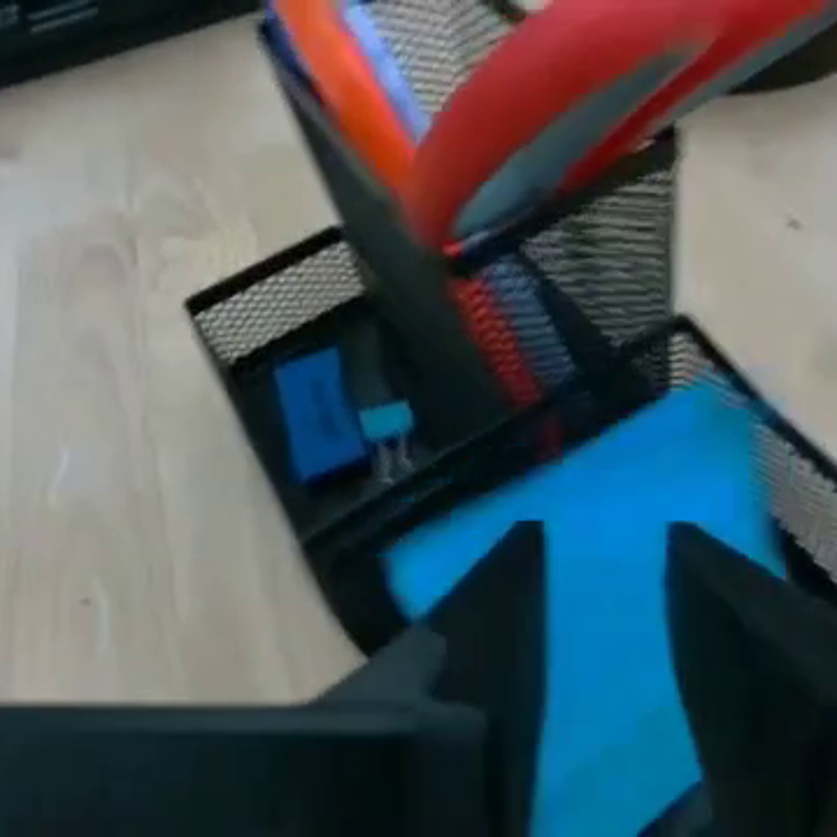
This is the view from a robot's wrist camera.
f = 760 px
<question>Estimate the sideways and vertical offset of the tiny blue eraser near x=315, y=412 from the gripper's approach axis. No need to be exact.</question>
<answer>left: 8 cm; down: 2 cm</answer>
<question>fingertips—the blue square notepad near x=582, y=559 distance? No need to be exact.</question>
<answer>5 cm</answer>
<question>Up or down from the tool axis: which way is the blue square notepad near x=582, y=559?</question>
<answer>down</answer>
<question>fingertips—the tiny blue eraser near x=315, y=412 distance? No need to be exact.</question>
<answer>15 cm</answer>
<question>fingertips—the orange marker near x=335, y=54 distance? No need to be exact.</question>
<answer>11 cm</answer>
